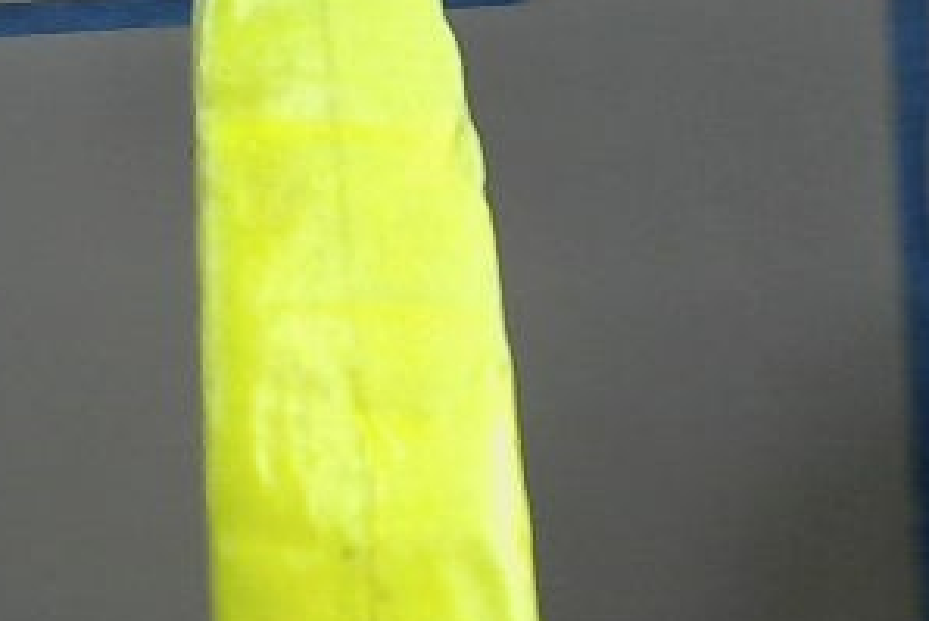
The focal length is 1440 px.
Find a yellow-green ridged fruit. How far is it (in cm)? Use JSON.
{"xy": [369, 538], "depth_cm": 11.6}
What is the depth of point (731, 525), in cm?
34.7
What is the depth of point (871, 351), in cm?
34.2
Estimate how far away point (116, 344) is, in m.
0.402
